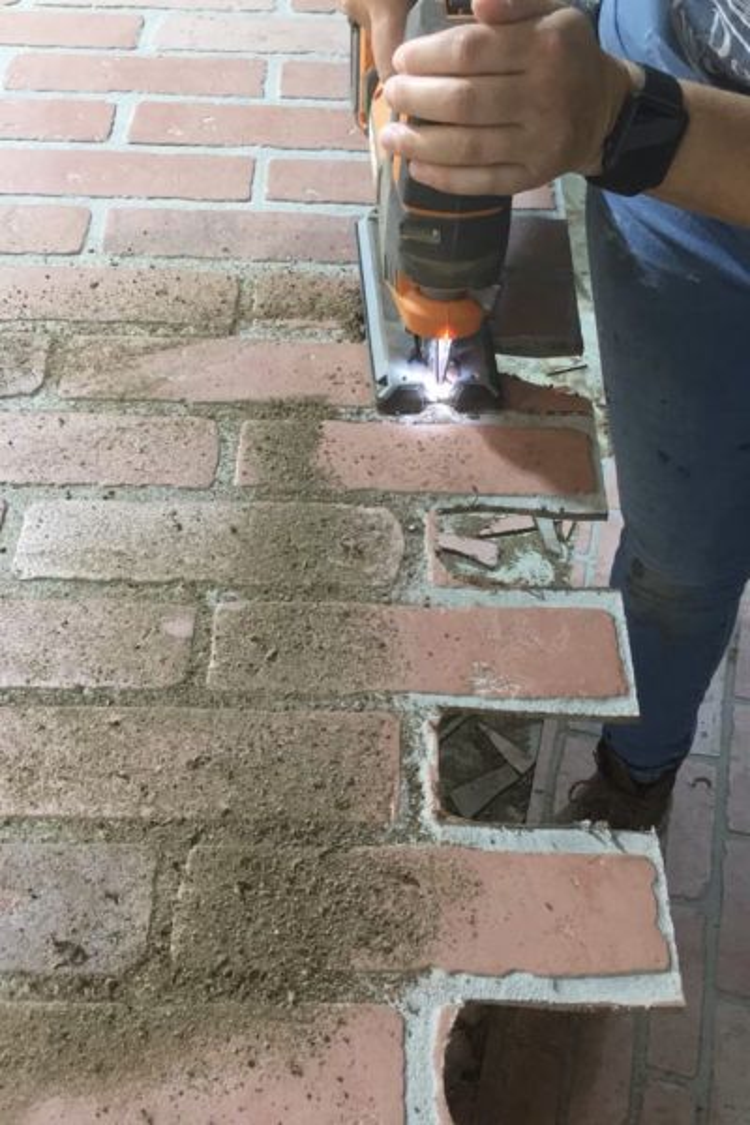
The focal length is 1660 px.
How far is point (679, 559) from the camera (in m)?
0.92
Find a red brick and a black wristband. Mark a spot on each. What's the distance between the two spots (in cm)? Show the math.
Red brick: at (450, 902), depth ≈ 71.1 cm
Black wristband: at (644, 137), depth ≈ 71.2 cm
Offset in the image plane ≈ 33.8 cm
Depth offset = 71.2 − 71.1 = 0.1 cm
Total distance = √(offset in the image plane² + depth offset²) = √(33.8² + 0.1²) = 33.8 cm
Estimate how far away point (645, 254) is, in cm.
84.2
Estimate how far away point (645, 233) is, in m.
0.84
